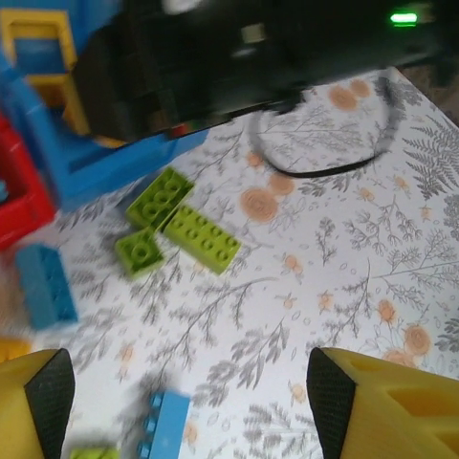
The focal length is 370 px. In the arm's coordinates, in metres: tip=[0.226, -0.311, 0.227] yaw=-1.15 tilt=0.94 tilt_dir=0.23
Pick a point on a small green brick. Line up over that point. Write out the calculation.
Small green brick: pixel (189, 229)
Where the gripper would land: (118, 400)
Error right in the image ≈ 0.051 m
Error up in the image ≈ 0.136 m
Image right, in the arm's axes = (cos(yaw), sin(yaw)) = (cos(-1.15), sin(-1.15)) = (0.408, -0.913)
Image up, in the arm's axes = (-sin(yaw), cos(yaw)) = (0.913, 0.408)
Move = error right * image right + error up * image up = 0.051 * (0.408, -0.913) + 0.136 * (0.913, 0.408) = (0.145, 0.009) m
New position = tip + move = (0.226, -0.311) + (0.145, 0.009) = (0.371, -0.302) m
Distance to move = sqrt(0.145^2 + 0.009^2) = 0.145 m
Lined up already (within 0.02 m)? 0.145 >= 0.02, so no
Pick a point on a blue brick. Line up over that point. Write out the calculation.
Blue brick: pixel (44, 286)
Where the gripper would land: (118, 400)
Error right in the image ≈ -0.060 m
Error up in the image ≈ 0.073 m
Image right, in the arm's axes = (cos(yaw), sin(yaw)) = (cos(-1.15), sin(-1.15)) = (0.408, -0.913)
Image up, in the arm's axes = (-sin(yaw), cos(yaw)) = (0.913, 0.408)
Move = error right * image right + error up * image up = -0.060 * (0.408, -0.913) + 0.073 * (0.913, 0.408) = (0.042, 0.085) m
New position = tip + move = (0.226, -0.311) + (0.042, 0.085) = (0.268, -0.226) m
Distance to move = sqrt(0.042^2 + 0.085^2) = 0.095 m
Lined up already (within 0.02 m)? 0.095 >= 0.02, so no
